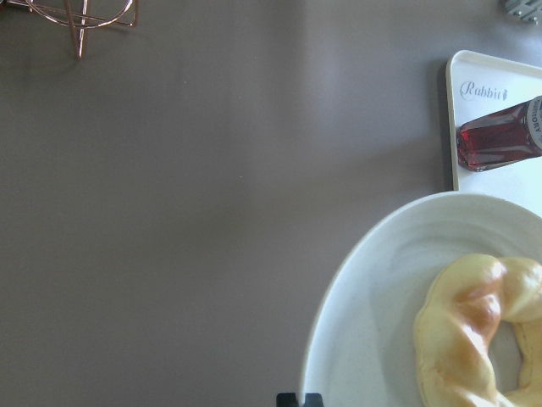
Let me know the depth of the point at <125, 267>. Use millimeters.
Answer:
Roughly 341 mm
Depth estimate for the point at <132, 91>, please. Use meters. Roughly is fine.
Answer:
Roughly 0.36 m
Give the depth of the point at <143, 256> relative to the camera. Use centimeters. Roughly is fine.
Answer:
Roughly 35 cm
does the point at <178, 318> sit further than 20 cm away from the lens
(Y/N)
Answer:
Y
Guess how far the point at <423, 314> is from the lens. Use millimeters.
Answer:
Roughly 185 mm
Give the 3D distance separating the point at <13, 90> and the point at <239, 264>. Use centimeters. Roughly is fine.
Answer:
Roughly 24 cm
